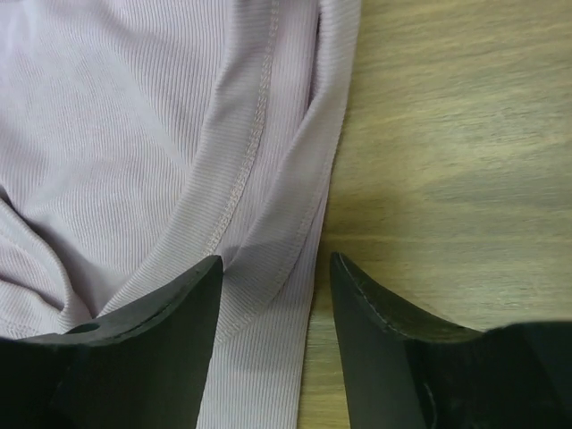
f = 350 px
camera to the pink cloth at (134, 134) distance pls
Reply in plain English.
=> From the viewpoint of this photo, the pink cloth at (134, 134) is 0.162 meters away.
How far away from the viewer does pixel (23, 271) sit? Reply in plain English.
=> The camera is separated from pixel (23, 271) by 0.181 meters.
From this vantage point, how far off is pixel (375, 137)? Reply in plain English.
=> Pixel (375, 137) sits 0.141 meters from the camera.
